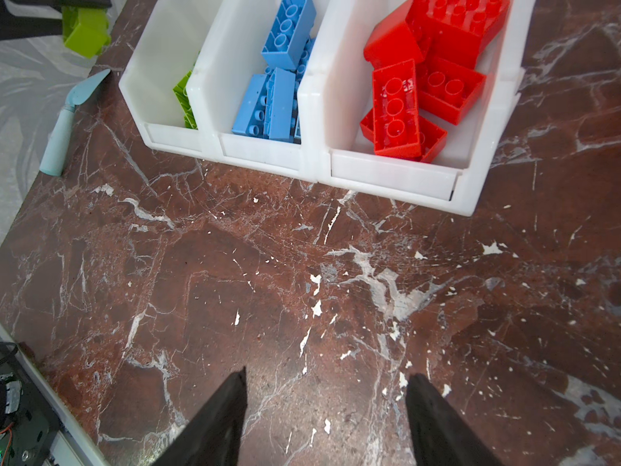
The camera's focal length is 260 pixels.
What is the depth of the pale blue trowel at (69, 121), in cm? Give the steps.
Real size ≈ 17.5 cm
Edge pixels: (45, 173), (92, 75)
Size in pixels = √((92 - 45)² + (173 - 75)²) = 109 px
Distance from the camera = focal length × real size / size in pixels = 260 × 17.5 / 109 = 41.7 cm
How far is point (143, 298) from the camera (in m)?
0.30
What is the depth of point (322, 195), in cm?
25.2
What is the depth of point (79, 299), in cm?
34.7
